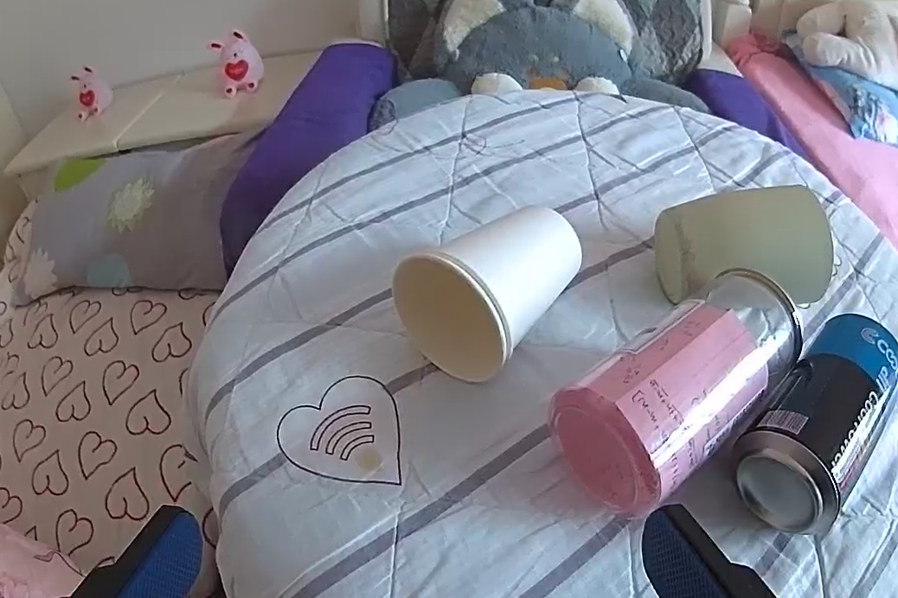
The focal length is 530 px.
Could you tell me the width of the white paper cup at (471, 297), in inches? Digits only.
2.3
Could you tell me the width of the printed heart emblem at (345, 437), in inches? Digits only.
2.5
Give the depth of the purple pillow at (326, 113) relative to the camera. (Unit: inches) Digits only.
31.3
